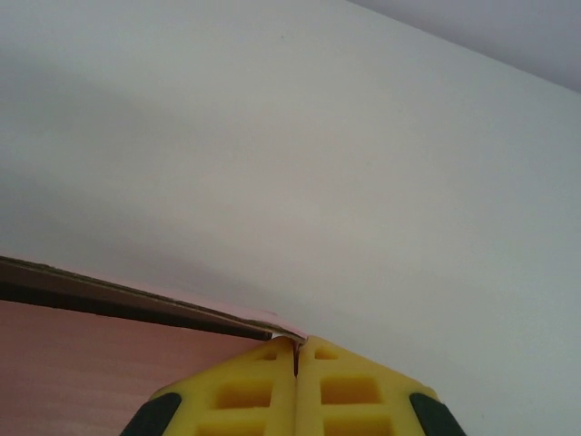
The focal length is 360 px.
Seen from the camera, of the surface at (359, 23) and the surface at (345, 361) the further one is the surface at (359, 23).
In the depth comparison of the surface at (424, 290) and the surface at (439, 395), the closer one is the surface at (439, 395).
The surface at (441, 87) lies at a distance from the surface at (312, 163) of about 248 millimeters.
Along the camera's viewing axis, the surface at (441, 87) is 442 millimeters out.
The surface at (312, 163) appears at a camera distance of 305 millimeters.
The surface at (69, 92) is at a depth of 282 millimeters.
